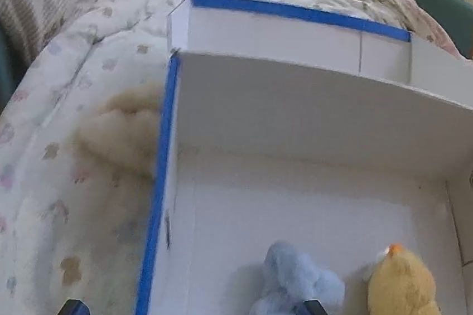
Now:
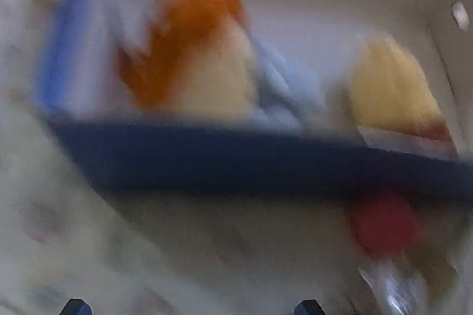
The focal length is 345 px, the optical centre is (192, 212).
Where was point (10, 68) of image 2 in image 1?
[63, 234]
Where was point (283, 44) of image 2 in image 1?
[315, 236]
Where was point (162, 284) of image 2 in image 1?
out of view
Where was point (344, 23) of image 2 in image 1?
[371, 204]
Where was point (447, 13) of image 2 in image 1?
[465, 179]
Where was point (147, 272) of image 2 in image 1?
out of view
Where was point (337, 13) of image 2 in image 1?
[366, 192]
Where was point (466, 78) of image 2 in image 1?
out of view
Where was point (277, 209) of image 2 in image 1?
out of view
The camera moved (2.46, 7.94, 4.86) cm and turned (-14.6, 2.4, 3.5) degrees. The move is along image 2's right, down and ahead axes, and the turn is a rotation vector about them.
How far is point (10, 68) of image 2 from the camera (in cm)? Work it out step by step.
Same point in image 1: (63, 234)
Lens distortion: too large to triangulate
Estimated depth ≈ 26.0 cm
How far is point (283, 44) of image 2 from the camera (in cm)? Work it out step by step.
Same point in image 1: (315, 236)
Lens distortion: too large to triangulate
Estimated depth ≈ 26.0 cm
